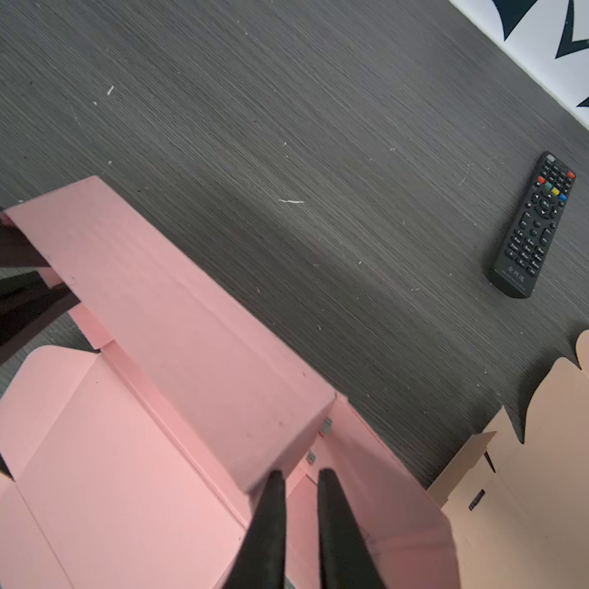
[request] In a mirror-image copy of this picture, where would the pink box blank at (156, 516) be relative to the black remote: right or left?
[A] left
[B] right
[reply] B
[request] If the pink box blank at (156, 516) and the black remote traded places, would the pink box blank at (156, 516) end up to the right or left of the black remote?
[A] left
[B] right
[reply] B
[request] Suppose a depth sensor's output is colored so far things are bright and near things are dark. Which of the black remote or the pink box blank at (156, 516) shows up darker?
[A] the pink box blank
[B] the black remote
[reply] A
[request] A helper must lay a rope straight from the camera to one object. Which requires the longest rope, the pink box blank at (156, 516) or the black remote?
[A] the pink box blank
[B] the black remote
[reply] B
